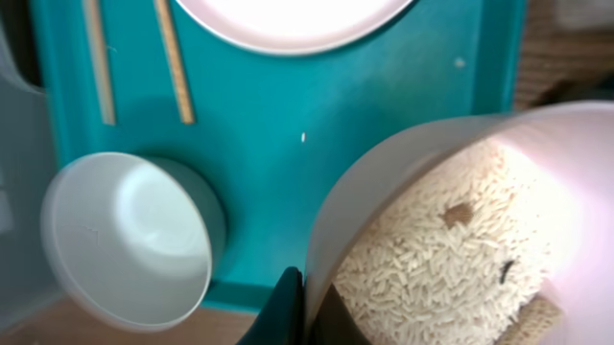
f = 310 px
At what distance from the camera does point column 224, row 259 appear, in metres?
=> About 0.240 m.
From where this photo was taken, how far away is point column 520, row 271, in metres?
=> Somewhere near 0.127 m.
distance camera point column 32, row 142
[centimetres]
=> 22.3 cm or so.
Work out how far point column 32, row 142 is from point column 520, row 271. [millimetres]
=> My estimate is 308 mm.
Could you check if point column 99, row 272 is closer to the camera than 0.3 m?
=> yes
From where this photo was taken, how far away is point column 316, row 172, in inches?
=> It's roughly 8.3 in from the lens.
